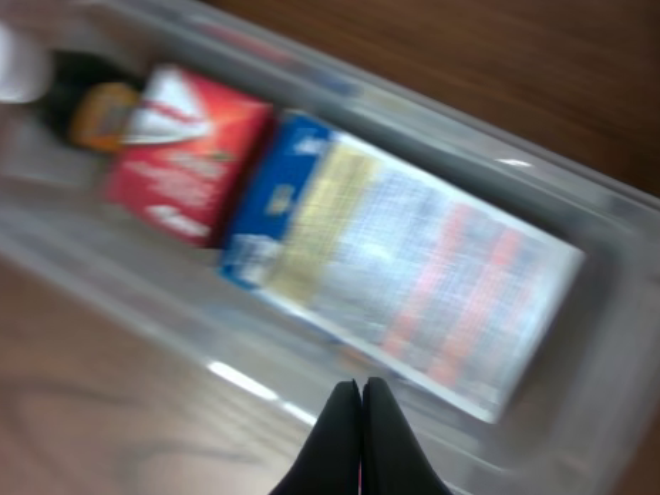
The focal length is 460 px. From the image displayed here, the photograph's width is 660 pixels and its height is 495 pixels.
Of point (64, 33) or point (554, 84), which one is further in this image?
point (554, 84)

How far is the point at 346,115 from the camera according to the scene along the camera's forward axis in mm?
245

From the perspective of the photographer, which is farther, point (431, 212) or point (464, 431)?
point (464, 431)

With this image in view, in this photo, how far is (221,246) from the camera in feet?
0.880

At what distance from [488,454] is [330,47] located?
0.850 feet

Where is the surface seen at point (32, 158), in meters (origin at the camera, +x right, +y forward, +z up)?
(-0.160, 0.258, 0.048)

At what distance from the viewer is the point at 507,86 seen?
0.261m

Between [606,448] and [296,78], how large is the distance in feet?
0.863

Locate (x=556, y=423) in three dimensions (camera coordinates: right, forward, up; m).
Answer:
(0.129, 0.253, -0.100)

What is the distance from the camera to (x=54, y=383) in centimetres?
31.4

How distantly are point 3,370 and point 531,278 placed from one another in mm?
339

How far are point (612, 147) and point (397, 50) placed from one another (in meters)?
0.136

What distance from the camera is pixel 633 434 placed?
0.245 metres

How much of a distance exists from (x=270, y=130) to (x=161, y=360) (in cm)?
16.0

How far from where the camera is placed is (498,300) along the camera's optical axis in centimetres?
22.3

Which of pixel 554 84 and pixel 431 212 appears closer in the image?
pixel 431 212

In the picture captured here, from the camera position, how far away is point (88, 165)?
0.278 meters

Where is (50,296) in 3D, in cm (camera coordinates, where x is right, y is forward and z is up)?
(-18.4, 31.5, -3.2)

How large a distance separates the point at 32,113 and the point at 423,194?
193 millimetres

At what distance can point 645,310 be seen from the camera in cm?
24.5

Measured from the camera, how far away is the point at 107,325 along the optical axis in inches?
12.08
